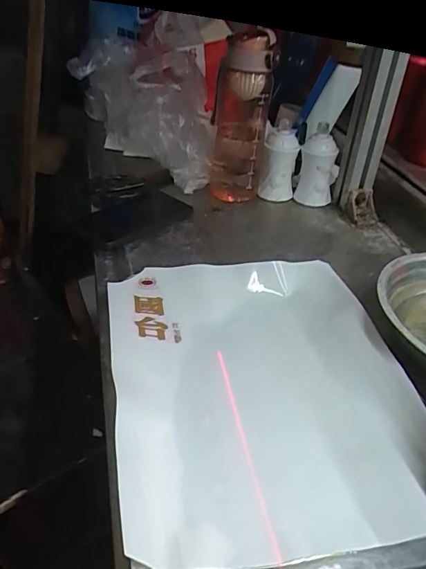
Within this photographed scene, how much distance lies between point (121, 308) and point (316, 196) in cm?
39.7

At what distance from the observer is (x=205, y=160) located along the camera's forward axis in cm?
72.2

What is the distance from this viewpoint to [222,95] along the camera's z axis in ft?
2.16

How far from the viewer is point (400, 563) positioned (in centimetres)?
29.8

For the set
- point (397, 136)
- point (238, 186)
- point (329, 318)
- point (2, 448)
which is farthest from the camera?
point (397, 136)

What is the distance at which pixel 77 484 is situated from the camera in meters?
0.51

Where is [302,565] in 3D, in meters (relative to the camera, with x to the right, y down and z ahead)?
(0.059, 0.184, 0.294)

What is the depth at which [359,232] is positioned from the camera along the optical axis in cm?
66.0

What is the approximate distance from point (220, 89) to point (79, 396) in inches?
18.41

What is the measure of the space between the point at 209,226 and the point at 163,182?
0.16 m

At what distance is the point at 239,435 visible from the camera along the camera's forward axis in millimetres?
374

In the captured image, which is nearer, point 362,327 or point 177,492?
point 177,492

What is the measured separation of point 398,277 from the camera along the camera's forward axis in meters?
0.50

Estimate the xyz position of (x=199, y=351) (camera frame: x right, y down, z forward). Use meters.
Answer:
(-0.013, 0.067, 0.446)

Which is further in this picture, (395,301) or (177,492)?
(395,301)

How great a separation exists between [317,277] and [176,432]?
0.26 meters

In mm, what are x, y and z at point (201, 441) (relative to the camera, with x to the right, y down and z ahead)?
(-9, 126, 359)

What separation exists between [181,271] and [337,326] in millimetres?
182

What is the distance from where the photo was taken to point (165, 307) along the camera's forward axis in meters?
0.48

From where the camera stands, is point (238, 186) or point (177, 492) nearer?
point (177, 492)

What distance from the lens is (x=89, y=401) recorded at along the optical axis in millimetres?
571

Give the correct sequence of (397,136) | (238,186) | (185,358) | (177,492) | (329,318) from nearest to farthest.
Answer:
(177,492)
(185,358)
(329,318)
(238,186)
(397,136)

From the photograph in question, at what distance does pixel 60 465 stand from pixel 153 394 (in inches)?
8.84
